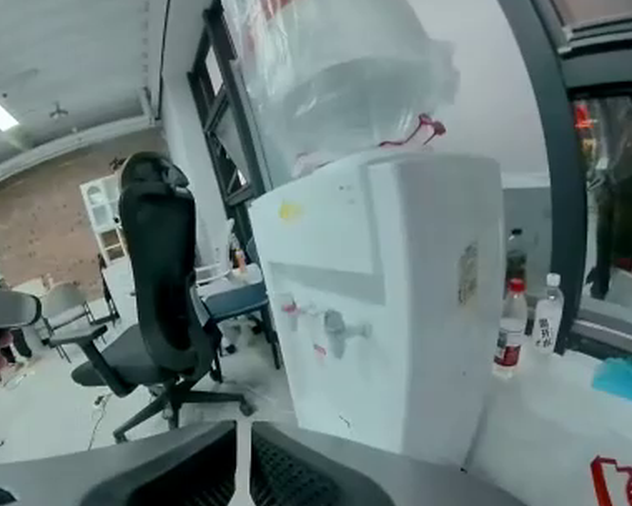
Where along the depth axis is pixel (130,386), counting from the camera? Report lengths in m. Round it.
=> 0.6
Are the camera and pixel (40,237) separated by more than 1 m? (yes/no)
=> yes
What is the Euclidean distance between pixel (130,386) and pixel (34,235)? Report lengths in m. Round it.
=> 3.4
